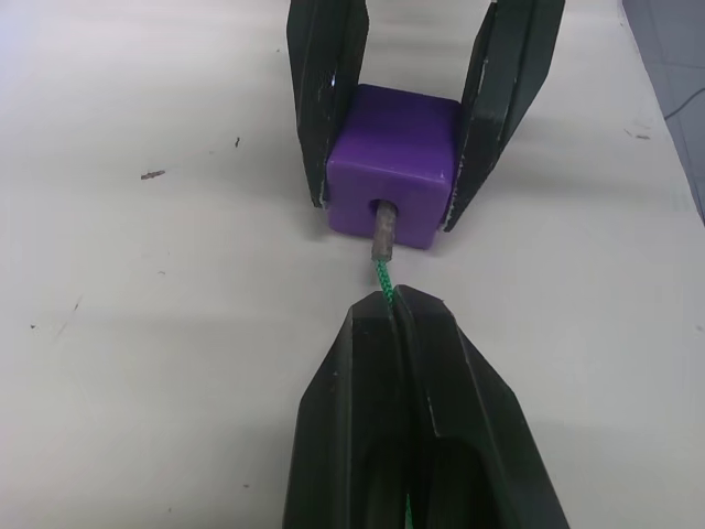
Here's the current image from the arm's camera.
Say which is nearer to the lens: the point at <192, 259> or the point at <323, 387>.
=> the point at <323, 387>
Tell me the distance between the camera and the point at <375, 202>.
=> approx. 10.7 centimetres
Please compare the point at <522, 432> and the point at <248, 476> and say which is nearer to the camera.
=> the point at <522, 432>
